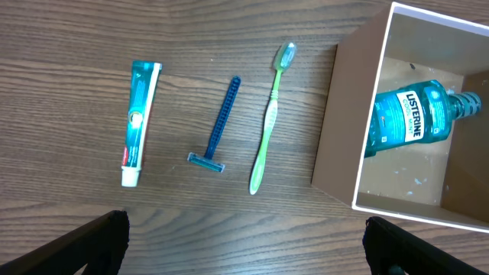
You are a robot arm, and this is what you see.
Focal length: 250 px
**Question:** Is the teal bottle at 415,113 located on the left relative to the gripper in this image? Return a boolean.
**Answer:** false

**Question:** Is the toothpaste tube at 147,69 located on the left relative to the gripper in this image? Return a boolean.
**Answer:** true

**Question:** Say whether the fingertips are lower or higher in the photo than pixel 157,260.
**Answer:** higher

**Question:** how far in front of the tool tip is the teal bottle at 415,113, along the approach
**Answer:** 19.6 centimeters

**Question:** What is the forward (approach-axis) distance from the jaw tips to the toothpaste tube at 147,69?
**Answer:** 22.1 centimeters

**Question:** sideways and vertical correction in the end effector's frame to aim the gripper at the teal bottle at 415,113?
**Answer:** right 19.6 centimeters, down 2.7 centimeters

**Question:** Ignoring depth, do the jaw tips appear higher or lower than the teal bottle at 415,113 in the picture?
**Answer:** lower

